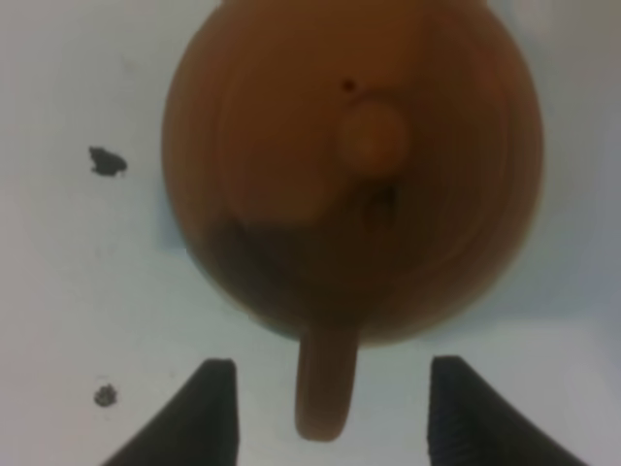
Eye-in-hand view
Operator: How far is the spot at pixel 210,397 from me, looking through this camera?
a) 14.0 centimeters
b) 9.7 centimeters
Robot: b)
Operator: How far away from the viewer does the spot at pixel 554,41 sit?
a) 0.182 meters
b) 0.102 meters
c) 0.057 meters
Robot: a)
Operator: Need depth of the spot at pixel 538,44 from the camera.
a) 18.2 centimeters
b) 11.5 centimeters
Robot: a)
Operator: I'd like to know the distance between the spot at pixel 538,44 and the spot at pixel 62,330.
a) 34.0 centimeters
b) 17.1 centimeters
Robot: b)
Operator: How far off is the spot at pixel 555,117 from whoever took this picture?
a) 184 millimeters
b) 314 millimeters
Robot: a)
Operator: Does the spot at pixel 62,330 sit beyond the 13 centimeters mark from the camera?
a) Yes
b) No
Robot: a)
